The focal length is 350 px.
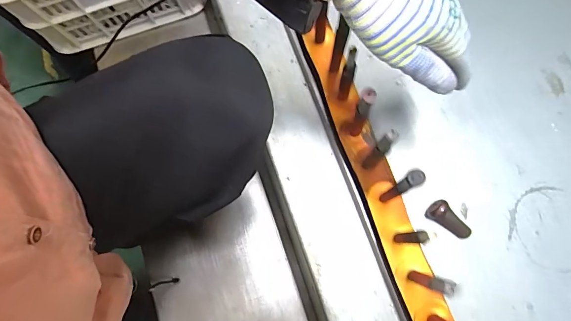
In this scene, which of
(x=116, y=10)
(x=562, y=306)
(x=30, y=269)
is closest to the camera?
(x=30, y=269)

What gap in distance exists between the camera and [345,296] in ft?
1.49

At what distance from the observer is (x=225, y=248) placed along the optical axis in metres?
0.66

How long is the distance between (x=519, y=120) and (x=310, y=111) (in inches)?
12.13

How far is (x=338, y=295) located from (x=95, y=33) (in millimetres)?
692

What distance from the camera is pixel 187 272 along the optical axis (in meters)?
0.64

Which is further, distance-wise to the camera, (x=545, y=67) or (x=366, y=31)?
(x=545, y=67)

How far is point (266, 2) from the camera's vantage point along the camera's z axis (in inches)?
12.29

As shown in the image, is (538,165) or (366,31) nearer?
(366,31)

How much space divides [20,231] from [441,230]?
459 millimetres

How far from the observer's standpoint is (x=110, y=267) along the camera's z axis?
422 mm

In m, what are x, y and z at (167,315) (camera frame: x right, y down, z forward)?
(-0.209, 0.274, 0.614)

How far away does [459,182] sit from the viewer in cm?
48.1

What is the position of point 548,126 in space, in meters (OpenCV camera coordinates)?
(0.382, -0.049, 0.499)

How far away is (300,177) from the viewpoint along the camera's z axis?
19.46 inches

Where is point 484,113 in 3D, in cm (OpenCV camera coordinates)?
(29.6, -7.0, 51.1)

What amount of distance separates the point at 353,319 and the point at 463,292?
0.490 feet

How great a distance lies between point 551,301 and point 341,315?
273mm

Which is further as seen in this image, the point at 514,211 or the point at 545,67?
the point at 545,67

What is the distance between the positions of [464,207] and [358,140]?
0.17m

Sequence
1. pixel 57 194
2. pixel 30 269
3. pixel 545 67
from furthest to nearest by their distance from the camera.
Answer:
1. pixel 545 67
2. pixel 57 194
3. pixel 30 269

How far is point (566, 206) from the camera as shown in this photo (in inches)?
18.57

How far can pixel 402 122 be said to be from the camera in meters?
0.51
